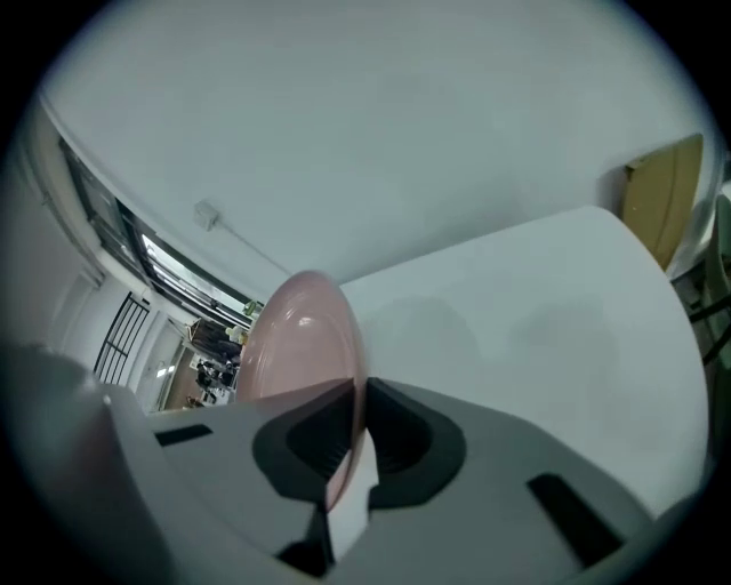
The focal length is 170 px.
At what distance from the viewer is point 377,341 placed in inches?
12.74

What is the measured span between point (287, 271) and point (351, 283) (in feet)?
1.02

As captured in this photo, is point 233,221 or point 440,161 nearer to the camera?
point 440,161

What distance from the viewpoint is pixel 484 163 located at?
258mm

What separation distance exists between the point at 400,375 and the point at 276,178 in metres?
0.50

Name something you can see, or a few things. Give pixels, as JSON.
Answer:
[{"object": "large pink plate", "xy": [299, 343]}]

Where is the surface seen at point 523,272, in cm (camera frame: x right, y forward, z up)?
(22.1, 19.4, 2.8)

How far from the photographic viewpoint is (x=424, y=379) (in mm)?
230

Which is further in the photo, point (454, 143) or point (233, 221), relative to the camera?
point (233, 221)

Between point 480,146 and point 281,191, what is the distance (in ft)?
1.50

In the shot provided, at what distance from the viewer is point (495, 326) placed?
0.20m

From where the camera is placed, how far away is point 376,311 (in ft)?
1.19

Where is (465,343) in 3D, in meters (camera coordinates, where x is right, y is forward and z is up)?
(0.136, 0.215, -0.071)

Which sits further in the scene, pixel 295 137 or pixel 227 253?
pixel 227 253

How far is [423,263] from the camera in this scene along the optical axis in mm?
339

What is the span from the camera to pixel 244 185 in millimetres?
365

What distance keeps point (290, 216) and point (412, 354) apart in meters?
0.46

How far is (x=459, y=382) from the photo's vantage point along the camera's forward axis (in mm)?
197
